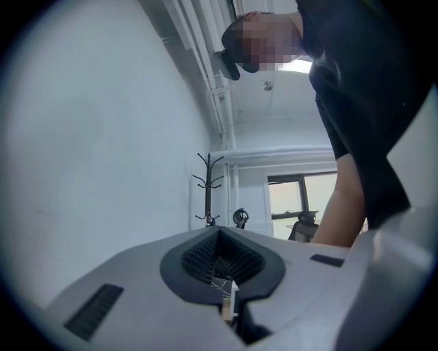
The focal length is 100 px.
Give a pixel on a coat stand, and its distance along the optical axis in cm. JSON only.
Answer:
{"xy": [207, 189], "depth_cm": 109.7}

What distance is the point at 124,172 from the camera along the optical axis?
0.446 meters

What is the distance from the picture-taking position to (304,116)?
79.24 inches

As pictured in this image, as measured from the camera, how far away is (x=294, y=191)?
6.812 ft

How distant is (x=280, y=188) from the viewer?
2.147 metres

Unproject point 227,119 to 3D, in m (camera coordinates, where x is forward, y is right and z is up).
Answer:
(2.000, 0.180, 1.192)

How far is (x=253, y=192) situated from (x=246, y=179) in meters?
0.316

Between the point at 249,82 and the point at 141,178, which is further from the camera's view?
the point at 249,82

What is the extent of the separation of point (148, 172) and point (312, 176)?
10.402 feet

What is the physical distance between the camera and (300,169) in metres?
2.013

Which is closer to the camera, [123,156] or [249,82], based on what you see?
[123,156]

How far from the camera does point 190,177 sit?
3.977 feet

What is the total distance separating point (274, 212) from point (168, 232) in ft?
6.898

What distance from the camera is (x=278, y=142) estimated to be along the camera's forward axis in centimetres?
195.4

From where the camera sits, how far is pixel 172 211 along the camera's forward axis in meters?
0.844

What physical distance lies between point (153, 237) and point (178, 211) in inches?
14.24

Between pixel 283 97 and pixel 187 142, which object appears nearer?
pixel 187 142

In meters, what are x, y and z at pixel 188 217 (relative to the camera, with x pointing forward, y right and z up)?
(1.091, -0.349, -0.454)
